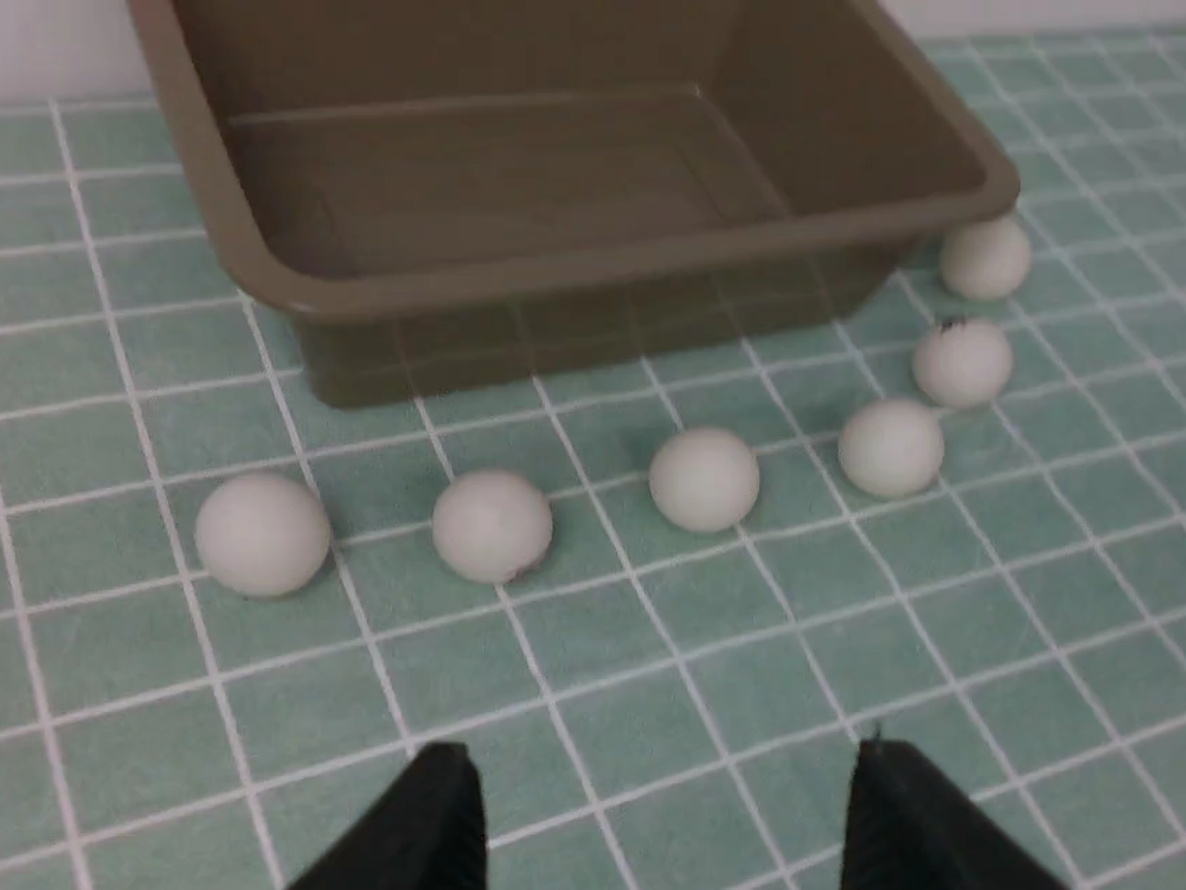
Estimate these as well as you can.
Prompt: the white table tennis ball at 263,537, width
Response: about 0.039 m

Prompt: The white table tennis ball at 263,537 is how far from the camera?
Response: about 0.378 m

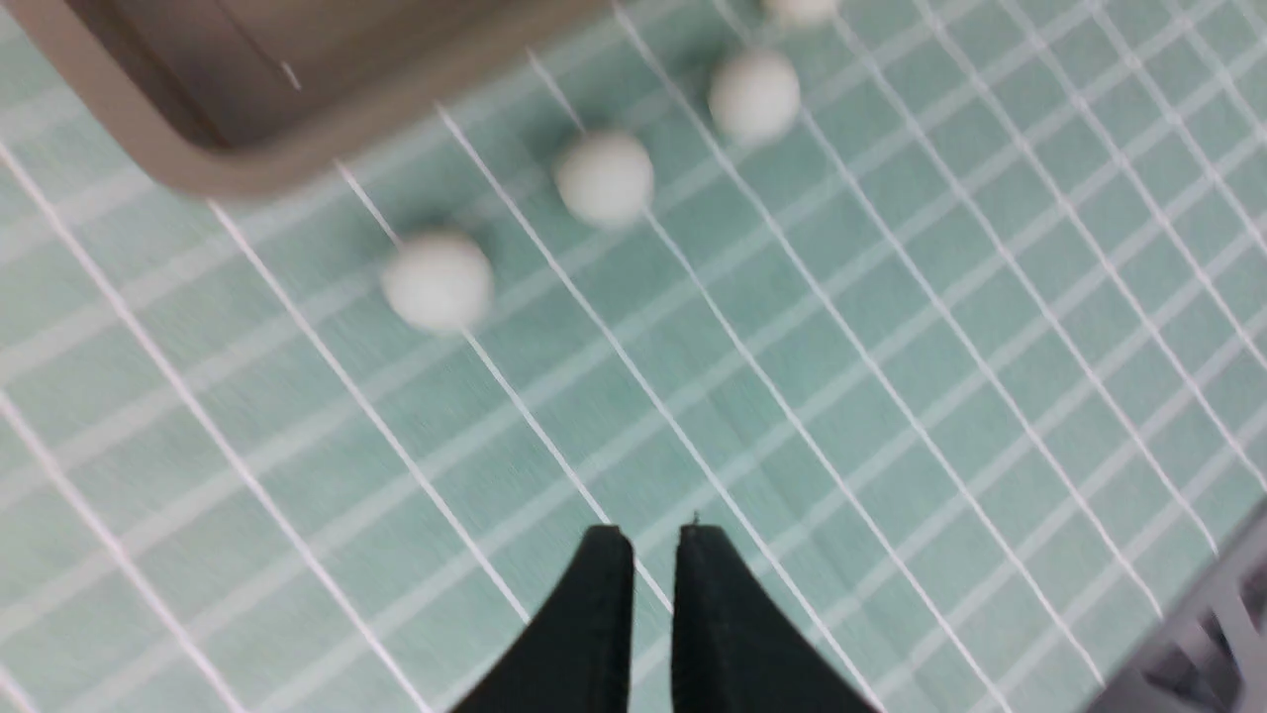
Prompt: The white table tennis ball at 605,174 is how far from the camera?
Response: about 0.368 m

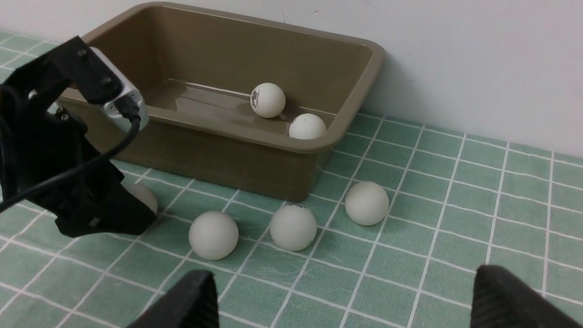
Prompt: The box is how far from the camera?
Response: about 0.683 m

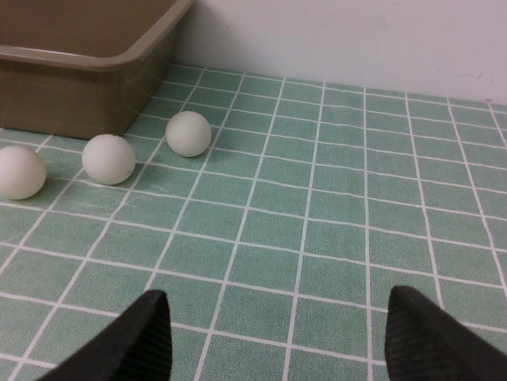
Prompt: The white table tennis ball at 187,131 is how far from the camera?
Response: about 0.410 m

